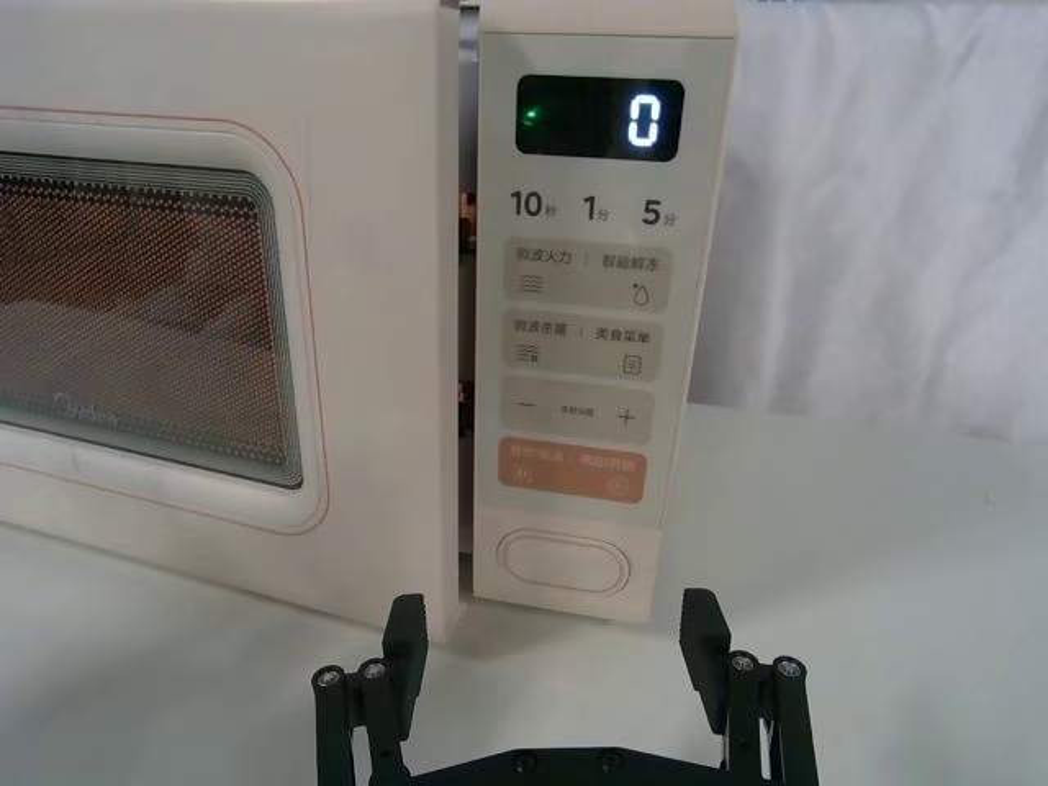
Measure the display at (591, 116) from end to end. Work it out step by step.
Real size ≈ 5.2 cm
Opposite edges: (518, 112), (680, 121)
Size in pixels = √((680 - 518)² + (121 - 112)²) = 162 px
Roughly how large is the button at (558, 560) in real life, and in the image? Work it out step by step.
Real size ≈ 5.6 cm
Opposite edges: (499, 551), (627, 571)
Size in pixels = √((627 - 499)² + (571 - 551)²) = 130 px
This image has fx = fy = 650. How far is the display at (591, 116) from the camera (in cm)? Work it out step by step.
Distance = focal length · real size / size in pixels = 650 · 5.2 / 162 = 20.9 cm
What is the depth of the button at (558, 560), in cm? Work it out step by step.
Distance = focal length · real size / size in pixels = 650 · 5.6 / 130 = 28.0 cm
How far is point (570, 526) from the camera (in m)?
0.272
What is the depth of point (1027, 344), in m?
0.543
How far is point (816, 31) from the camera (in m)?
0.497
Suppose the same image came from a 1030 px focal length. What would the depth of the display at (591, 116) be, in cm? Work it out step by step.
Distance = focal length · real size / size in pixels = 1030 · 5.2 / 162 = 33.1 cm
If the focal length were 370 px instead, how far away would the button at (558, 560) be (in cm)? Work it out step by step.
Distance = focal length · real size / size in pixels = 370 · 5.6 / 130 = 15.9 cm
